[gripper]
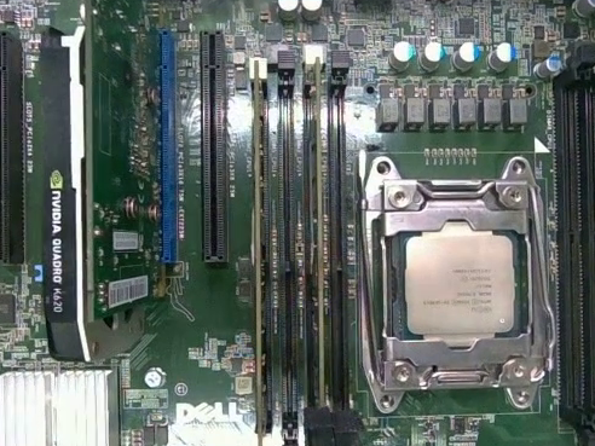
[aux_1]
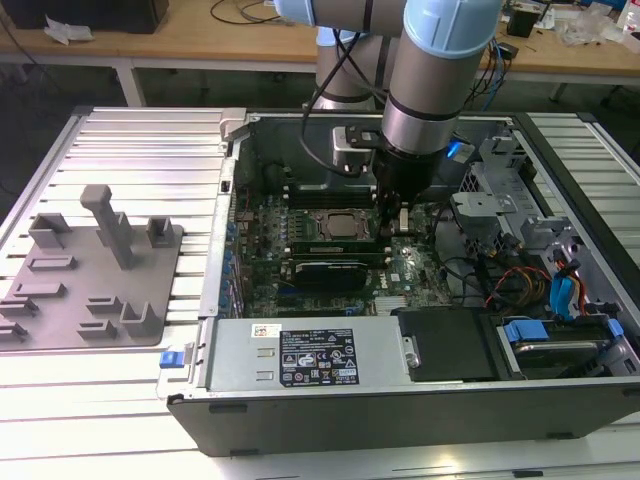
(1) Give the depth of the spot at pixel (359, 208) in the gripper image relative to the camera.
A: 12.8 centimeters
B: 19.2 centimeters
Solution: B
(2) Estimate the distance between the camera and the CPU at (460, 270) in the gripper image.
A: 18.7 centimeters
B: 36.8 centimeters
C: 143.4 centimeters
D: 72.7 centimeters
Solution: A
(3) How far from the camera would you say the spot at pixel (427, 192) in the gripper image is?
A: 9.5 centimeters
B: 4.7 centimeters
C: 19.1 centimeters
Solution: C
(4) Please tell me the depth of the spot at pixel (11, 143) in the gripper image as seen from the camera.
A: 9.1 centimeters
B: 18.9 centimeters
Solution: B
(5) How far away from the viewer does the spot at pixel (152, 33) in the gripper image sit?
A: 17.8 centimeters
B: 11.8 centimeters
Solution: A
